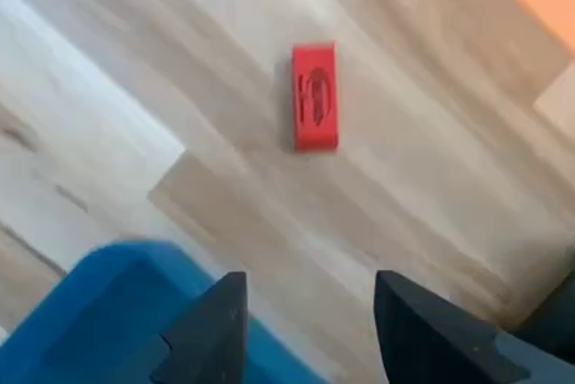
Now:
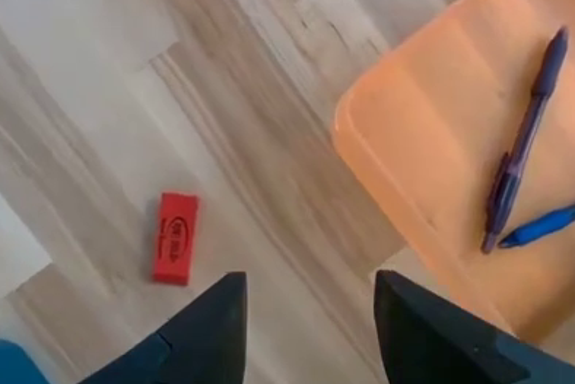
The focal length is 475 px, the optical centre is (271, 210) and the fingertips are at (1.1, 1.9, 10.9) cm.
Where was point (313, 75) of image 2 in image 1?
out of view
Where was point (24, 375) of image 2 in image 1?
[175, 274]
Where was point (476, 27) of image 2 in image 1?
out of view
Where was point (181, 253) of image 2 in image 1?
[325, 112]
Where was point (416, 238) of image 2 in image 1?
out of view
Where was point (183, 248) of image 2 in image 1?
[326, 107]
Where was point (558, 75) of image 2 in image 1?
out of view
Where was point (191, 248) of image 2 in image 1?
[336, 105]
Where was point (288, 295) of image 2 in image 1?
[447, 141]
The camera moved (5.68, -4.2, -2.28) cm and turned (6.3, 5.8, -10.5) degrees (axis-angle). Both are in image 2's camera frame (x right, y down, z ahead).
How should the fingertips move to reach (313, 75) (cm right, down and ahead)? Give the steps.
Same point in image 1: out of view, so can't triangulate
Estimated depth: about 26.9 cm
Right of the camera = (x - centre x) * depth / focal length = (313 - 271) * 26.9 / 475 = 2.4 cm
Down from the camera = (y - centre y) * depth / focal length = (75 - 210) * 26.9 / 475 = -7.6 cm
Offset = (right, down, depth) - fingertips = (2.4, -7.6, 26.9) - (1.1, 1.9, 10.9) = (1.3, -9.5, 16.0) cm
Is that point where the fingertips would close? no
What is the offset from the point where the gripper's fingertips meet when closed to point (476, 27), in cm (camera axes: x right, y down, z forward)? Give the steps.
Same point in image 1: out of view, so can't triangulate
Estimated depth: about 28.0 cm
Right of the camera: about 12.2 cm
Down from the camera: about -10.9 cm
Offset = (right, down, depth) - fingertips = (12.2, -10.9, 28.0) - (1.1, 1.9, 10.9) = (11.1, -12.8, 17.1) cm
Is that point where the fingertips would close? no
